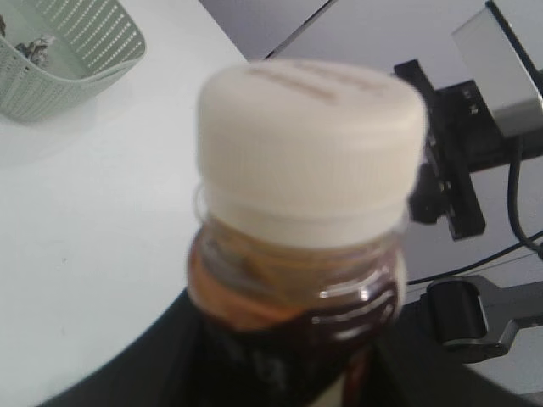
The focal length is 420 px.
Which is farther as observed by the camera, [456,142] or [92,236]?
[92,236]

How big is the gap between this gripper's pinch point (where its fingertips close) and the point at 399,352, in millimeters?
48

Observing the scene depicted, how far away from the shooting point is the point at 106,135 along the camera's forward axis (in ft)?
1.575

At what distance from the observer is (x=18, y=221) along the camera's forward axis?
368 millimetres

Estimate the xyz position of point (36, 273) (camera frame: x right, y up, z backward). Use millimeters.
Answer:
(-202, -71, -359)

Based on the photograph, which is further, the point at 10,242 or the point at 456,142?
the point at 10,242

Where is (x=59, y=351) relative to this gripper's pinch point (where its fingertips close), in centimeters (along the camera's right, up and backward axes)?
(-17.7, -10.1, -22.5)

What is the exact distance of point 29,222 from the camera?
37.5cm

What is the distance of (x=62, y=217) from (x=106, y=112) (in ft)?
0.502

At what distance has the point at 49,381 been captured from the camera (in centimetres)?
33.0

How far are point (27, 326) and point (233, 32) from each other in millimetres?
731

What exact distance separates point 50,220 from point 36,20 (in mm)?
240

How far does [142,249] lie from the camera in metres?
0.445

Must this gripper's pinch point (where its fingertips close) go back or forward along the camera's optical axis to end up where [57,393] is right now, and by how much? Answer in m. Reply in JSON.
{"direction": "forward", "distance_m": 0.209}

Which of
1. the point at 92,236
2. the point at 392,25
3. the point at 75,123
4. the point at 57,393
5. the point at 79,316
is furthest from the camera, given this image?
the point at 392,25

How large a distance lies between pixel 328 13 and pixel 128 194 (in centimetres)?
58.0

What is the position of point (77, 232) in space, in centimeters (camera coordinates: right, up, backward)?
(-18.7, -4.1, -40.2)

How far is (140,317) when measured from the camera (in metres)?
0.409

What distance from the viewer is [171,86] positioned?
23.87 inches

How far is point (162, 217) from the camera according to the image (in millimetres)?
484

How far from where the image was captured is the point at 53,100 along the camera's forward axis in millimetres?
398

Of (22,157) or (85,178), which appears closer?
(22,157)

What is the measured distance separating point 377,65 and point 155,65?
1.555 ft

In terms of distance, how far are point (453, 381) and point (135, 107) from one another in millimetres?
528

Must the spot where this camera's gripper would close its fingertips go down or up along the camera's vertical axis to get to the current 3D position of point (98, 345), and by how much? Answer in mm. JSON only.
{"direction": "down", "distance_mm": 105}

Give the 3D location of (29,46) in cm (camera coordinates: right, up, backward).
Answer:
(-25.9, 15.3, -44.8)

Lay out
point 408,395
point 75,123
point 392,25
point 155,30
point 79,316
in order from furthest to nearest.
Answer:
point 392,25, point 155,30, point 75,123, point 79,316, point 408,395
